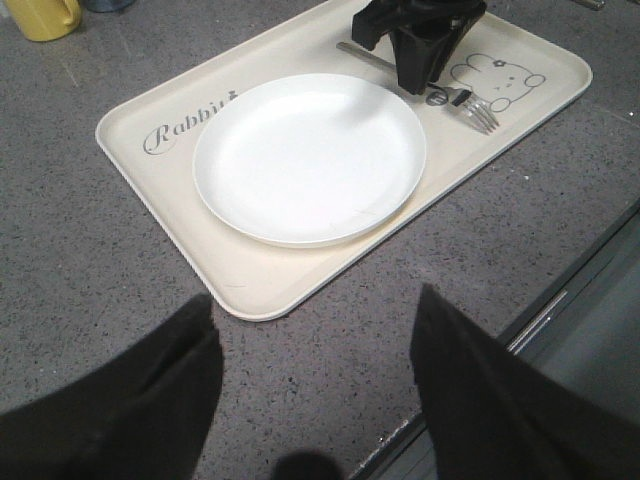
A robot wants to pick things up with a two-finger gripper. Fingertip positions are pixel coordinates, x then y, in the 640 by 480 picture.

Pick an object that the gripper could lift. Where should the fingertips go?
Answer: [[461, 136], [475, 84]]

